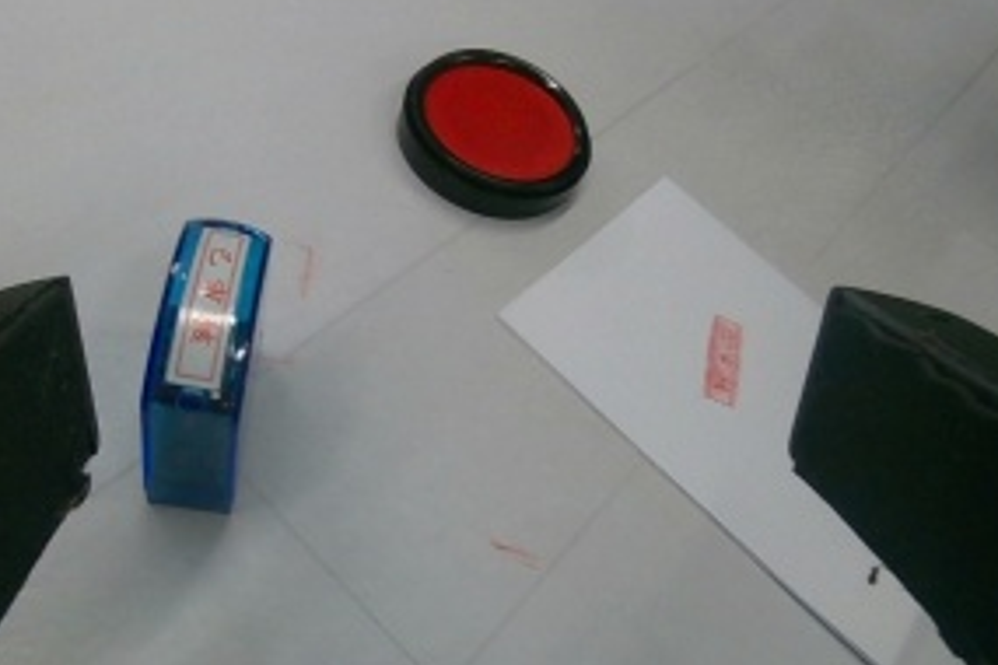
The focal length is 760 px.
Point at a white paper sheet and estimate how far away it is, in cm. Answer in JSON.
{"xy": [663, 285], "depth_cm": 26.1}
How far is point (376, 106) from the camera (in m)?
0.27
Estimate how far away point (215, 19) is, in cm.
27.3
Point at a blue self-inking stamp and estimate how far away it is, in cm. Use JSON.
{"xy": [218, 267], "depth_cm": 15.5}
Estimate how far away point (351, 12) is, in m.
0.29
